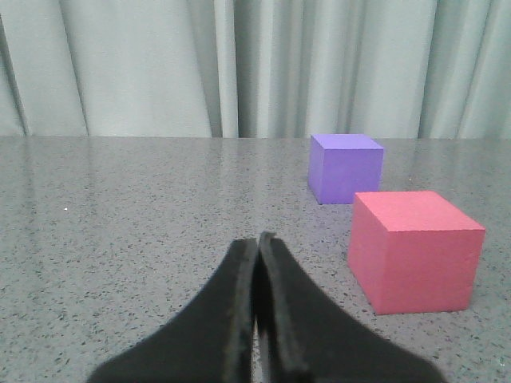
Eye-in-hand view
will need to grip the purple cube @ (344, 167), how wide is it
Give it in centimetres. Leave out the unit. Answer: 7.8
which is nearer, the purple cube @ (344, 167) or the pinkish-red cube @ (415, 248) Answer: pinkish-red cube
